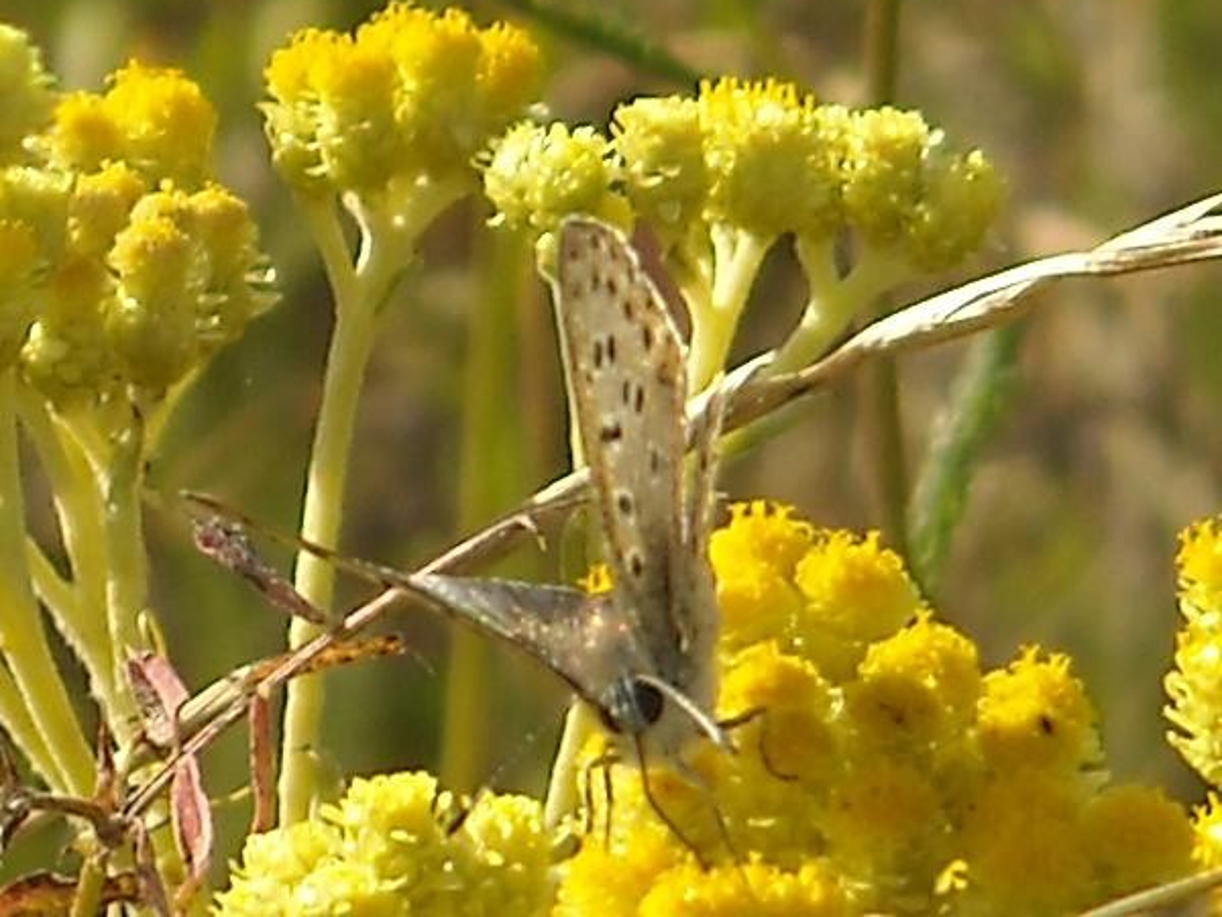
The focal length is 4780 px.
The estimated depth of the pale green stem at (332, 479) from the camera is seventeen centimetres.
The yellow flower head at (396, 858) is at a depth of sixteen centimetres.
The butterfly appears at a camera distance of sixteen centimetres.
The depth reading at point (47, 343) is seventeen centimetres.
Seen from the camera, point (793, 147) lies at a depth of seventeen centimetres.
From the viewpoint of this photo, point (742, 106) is eighteen centimetres away.
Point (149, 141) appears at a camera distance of eighteen centimetres.
